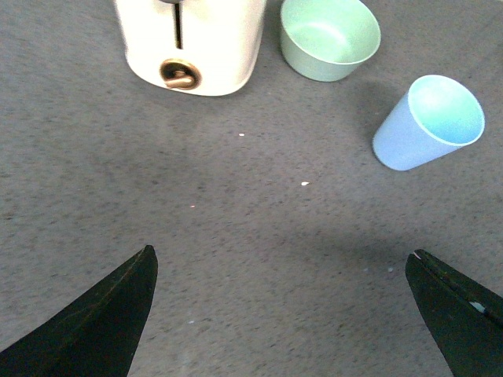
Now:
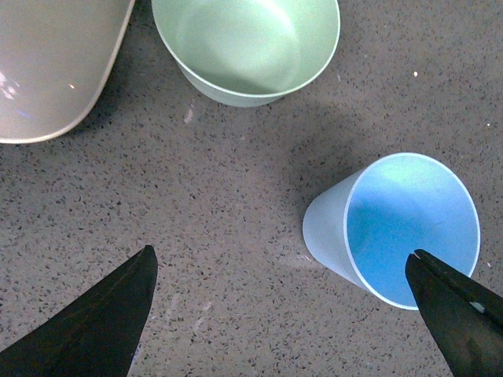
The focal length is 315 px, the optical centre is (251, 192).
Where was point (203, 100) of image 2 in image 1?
[302, 80]
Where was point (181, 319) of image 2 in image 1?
[310, 198]
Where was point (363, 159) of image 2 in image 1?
hidden
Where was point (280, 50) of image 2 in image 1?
[342, 51]
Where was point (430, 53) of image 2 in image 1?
[431, 52]
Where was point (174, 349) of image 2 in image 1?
[308, 215]
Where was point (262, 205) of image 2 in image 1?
[346, 135]
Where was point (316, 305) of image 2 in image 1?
[390, 193]
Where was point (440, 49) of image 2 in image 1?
[437, 50]
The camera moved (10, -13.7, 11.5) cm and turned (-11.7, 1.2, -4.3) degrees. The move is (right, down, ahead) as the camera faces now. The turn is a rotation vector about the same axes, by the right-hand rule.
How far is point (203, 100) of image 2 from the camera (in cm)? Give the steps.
Match in image 1: (302, 80)
Lens distortion: small
With the camera's turn undone = (302, 80) rotated by (11.7, -1.2, 4.3) degrees = (312, 6)
Parallax in x = 312 - 203 = 109 px
Pixels from centre = 312 - 251 = 61 px
Depth = (focal length × move right - pixels from centre × move ahead) / parallax = (315 × 10 - 61 × 11.5) / 109 = (3150 - 701.5) / 109 = 2448.5 / 109 = 22.5 cm
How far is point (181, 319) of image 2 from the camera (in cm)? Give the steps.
Match in image 1: (310, 198)
Lens distortion: small
With the camera's turn undone = (310, 198) rotated by (11.7, -1.2, 4.3) degrees = (306, 137)
Parallax in y = 137 - 319 = -182 px
Pixels from centre = 137 - 192 = -55 px
Depth = (focal length × move down - pixels from centre × move ahead) / parallax = (315 × (-13.7) - (-55) × 11.5) / (-182) = (-4315.5 - (-632.5)) / (-182) = -3683 / (-182) = 20.2 cm
